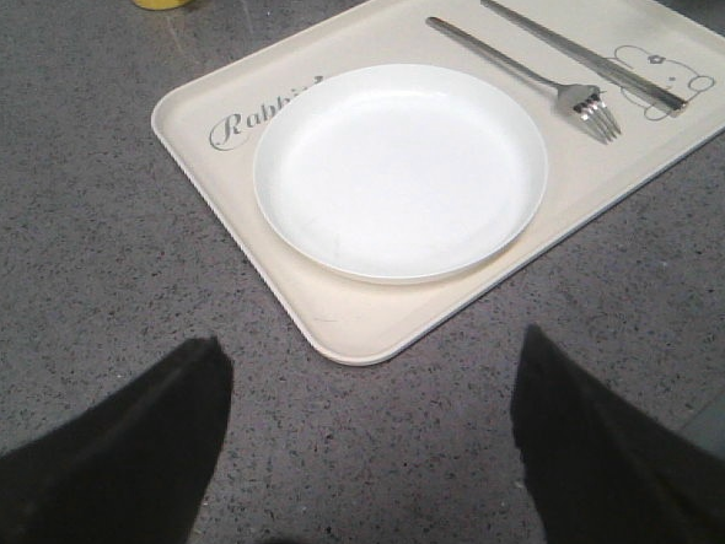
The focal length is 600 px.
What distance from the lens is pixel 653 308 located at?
328 mm

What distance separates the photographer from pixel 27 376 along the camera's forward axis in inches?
13.02

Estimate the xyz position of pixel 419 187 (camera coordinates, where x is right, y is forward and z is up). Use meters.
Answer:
(0.036, 0.380, 0.054)

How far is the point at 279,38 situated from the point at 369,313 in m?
0.271

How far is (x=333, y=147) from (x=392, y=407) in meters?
0.184

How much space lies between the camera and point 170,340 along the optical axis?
13.27 inches

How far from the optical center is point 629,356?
31.4cm

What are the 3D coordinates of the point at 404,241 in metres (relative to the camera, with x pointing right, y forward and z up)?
(0.025, 0.357, 0.018)

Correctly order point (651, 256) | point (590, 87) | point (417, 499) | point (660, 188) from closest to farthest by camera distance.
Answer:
point (417, 499) → point (651, 256) → point (660, 188) → point (590, 87)

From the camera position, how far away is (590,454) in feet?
0.287

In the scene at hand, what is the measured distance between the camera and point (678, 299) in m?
0.330

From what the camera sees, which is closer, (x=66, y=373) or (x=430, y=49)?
(x=66, y=373)

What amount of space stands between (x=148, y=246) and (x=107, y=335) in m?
0.062

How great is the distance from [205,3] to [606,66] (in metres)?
0.338

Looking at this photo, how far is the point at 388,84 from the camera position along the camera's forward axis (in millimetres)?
426

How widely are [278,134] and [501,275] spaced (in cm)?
17.4

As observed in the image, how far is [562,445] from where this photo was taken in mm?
96

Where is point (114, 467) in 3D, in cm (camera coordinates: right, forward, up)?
(-3.2, 8.0, -2.5)

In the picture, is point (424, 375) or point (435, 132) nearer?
point (424, 375)

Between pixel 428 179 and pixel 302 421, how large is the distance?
0.560 ft

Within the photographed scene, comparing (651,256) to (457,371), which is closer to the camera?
(457,371)

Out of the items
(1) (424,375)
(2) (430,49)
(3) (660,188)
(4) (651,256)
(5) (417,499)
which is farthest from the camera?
(2) (430,49)

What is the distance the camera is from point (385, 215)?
369mm
